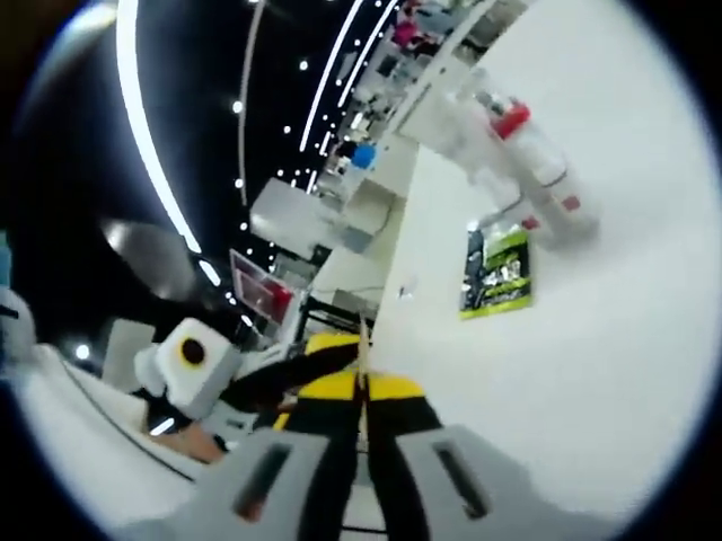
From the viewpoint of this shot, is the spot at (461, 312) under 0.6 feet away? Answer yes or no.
no

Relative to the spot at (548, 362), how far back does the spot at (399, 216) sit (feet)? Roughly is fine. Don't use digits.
ten feet

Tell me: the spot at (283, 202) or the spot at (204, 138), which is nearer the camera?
the spot at (204, 138)

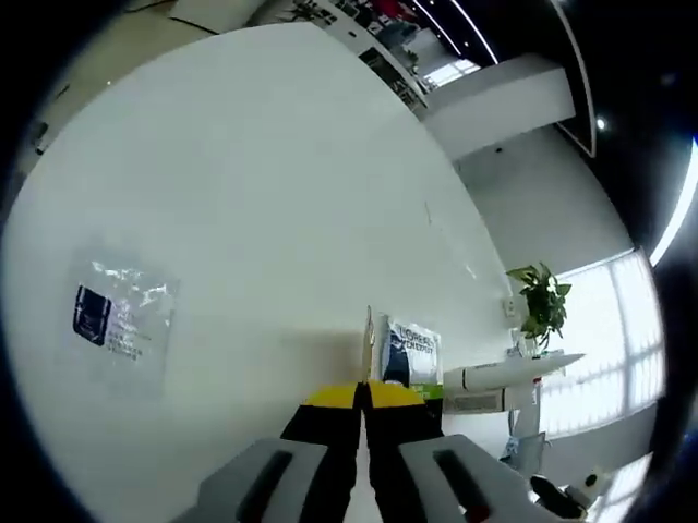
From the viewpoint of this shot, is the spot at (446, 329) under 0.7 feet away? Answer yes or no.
no

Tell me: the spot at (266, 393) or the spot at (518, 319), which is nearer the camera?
the spot at (266, 393)

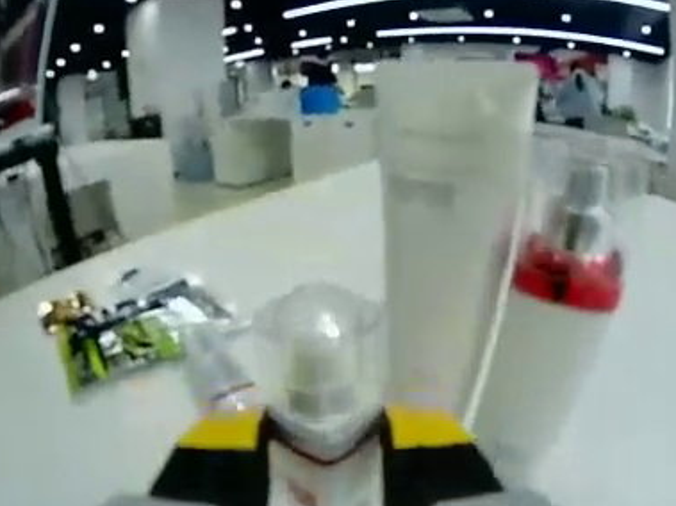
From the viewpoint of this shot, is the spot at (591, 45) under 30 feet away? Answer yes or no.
yes

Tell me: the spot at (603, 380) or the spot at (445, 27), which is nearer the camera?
the spot at (603, 380)

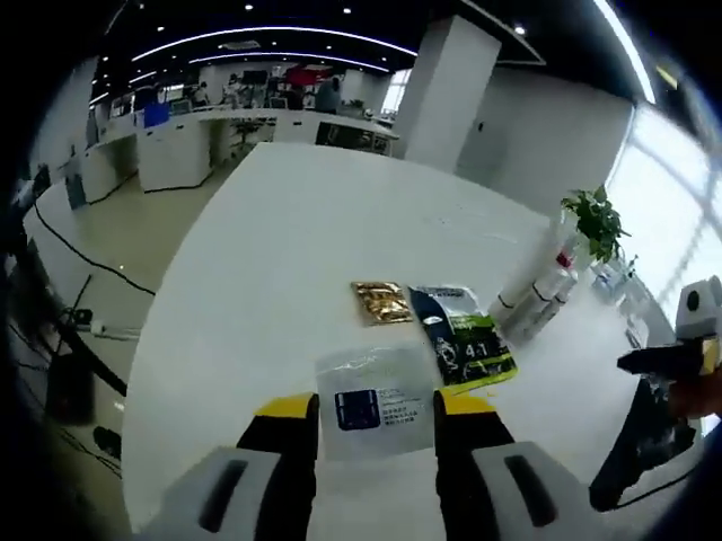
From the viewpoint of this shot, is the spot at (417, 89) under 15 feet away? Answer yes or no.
yes

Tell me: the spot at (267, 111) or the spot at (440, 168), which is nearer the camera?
the spot at (267, 111)

